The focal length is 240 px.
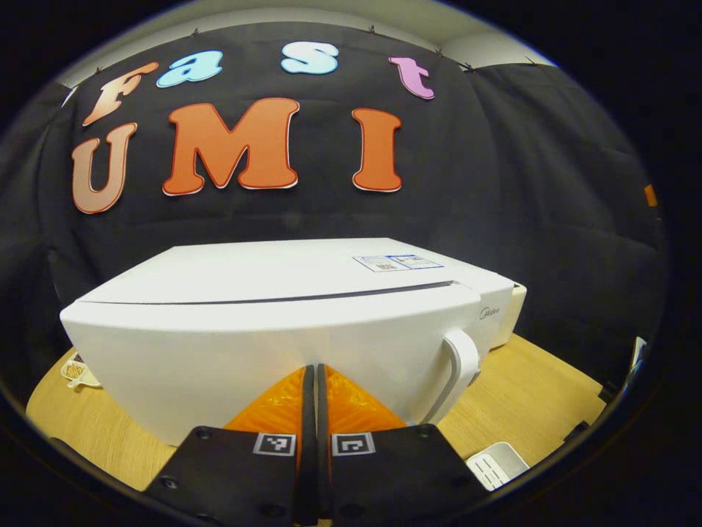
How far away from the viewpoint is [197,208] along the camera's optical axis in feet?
1.596

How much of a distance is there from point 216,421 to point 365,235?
0.620 metres

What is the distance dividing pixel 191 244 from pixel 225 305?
19.94 inches

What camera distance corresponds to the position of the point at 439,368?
179mm

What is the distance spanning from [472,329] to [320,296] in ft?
0.484

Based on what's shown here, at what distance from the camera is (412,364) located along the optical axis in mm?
166

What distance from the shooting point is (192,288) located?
152 mm

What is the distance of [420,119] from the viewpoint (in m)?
0.661

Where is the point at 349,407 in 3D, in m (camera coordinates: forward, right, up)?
(0.095, 0.002, -0.080)

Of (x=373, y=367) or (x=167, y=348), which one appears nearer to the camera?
(x=167, y=348)

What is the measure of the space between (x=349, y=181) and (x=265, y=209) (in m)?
0.249

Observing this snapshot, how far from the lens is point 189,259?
0.807 ft

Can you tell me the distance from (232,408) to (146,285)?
0.464ft

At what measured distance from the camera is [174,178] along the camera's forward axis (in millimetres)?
435

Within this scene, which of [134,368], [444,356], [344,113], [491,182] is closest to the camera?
[134,368]

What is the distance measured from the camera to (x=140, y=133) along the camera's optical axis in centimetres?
34.9

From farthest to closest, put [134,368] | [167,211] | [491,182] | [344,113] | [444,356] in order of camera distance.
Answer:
[491,182], [344,113], [167,211], [444,356], [134,368]

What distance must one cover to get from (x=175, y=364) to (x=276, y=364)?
2.72 inches

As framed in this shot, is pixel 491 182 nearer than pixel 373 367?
No

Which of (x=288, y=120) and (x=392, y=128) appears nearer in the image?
(x=288, y=120)

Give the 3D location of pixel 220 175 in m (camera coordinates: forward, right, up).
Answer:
(0.481, -0.316, 0.257)

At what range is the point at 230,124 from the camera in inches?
17.73

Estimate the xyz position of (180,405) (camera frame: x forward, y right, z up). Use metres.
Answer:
(0.113, -0.126, -0.127)
